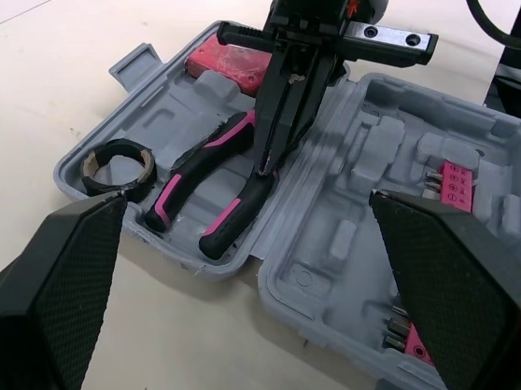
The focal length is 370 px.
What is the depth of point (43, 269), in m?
0.060
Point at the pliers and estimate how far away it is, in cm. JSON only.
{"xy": [232, 139], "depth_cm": 22.0}
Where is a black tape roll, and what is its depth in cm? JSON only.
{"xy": [135, 189], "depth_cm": 20.1}
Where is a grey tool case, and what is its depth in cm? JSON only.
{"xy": [385, 130], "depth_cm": 23.5}
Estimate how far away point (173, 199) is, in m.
0.196
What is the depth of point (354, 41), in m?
0.178
